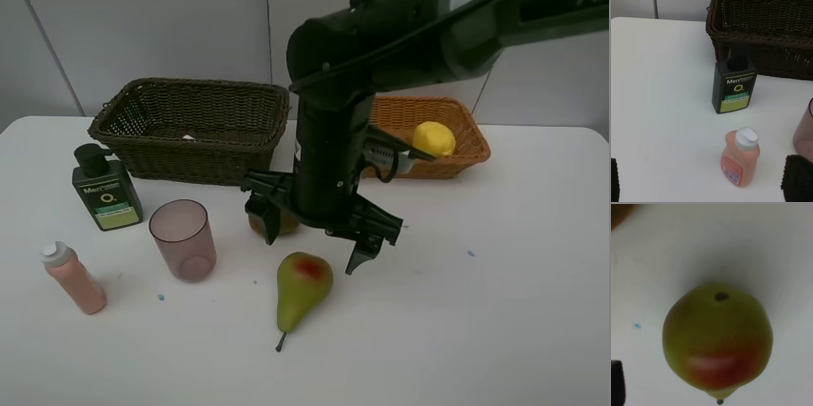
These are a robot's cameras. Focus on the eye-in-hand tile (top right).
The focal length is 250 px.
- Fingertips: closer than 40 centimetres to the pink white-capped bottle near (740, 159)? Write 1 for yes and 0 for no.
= 1
